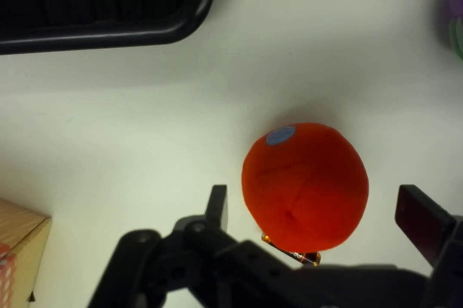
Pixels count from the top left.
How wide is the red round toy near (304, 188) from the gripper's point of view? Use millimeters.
approx. 74mm
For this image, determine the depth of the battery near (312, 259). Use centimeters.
approx. 25.2cm
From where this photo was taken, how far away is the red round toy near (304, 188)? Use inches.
approx. 6.6in
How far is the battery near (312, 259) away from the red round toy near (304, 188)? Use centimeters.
approx. 10.9cm
